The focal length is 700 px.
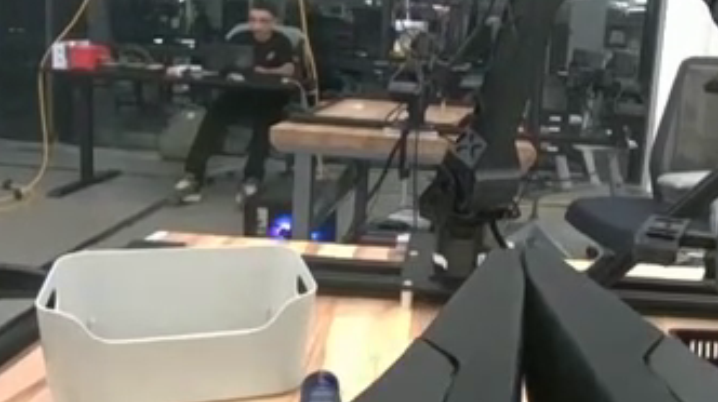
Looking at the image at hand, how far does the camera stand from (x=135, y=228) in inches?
133.25

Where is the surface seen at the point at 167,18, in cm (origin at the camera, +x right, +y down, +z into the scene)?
(-101.3, -98.8, 387.9)

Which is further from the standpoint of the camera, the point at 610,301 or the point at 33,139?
the point at 33,139

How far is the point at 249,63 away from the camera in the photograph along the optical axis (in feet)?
12.024

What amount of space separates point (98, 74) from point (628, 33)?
2.730 meters

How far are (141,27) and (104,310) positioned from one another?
3.572 metres

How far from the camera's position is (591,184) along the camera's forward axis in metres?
2.988

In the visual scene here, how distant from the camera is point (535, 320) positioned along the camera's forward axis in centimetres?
8.5

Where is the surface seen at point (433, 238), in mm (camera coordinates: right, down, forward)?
(86, 42, 791)

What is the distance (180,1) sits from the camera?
3857 millimetres

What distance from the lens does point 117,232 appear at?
3.347 m

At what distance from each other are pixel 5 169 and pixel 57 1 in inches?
37.38

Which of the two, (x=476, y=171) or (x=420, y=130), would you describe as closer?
(x=476, y=171)

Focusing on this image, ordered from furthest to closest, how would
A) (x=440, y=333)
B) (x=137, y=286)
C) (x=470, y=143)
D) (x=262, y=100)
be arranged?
1. (x=262, y=100)
2. (x=470, y=143)
3. (x=137, y=286)
4. (x=440, y=333)

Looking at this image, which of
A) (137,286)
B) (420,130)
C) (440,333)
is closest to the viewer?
(440,333)

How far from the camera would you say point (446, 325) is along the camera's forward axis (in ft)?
0.257

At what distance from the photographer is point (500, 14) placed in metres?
0.662

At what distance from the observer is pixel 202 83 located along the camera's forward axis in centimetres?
369.2

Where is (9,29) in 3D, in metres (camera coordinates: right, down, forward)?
(-1.858, -0.934, 3.993)

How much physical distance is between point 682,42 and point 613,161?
2.775ft

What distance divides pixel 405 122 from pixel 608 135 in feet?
4.092

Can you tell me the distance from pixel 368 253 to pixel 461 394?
2.655 ft

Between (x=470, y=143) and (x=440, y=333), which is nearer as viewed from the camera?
(x=440, y=333)
